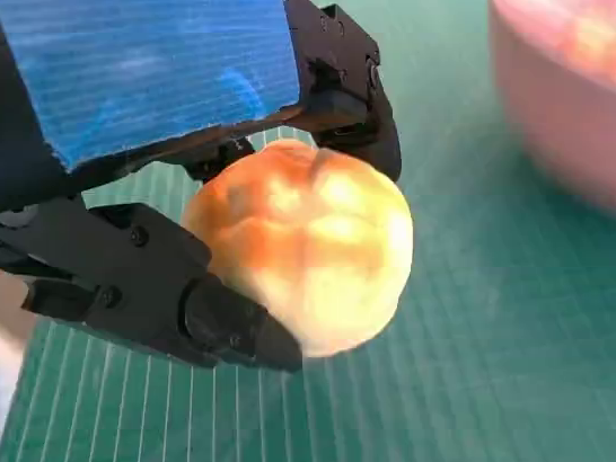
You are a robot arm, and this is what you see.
**Question:** Give me the range from the camera to pixel (509,326). Report lengths in millimeters.
**Answer:** 191

**Question:** Give me the range from the camera to pixel (165,329). Report lengths in millimeters.
**Answer:** 88

**Question:** Give me the range from the camera to pixel (546,40). Report lengths in millimeters.
**Answer:** 157

**Question:** Give me the range from the camera to pixel (311,388). Report lengths in millimeters.
**Answer:** 181

**Question:** Give me the range from the camera to pixel (413,151). Report lengths in millimeters.
**Answer:** 265

**Question:** Give me the range from the camera to pixel (29,414). Report lengths in millimeters.
**Answer:** 182

**Question:** From where this photo was taken, how far away is pixel (522,366) (millimeters)?
**Answer:** 179

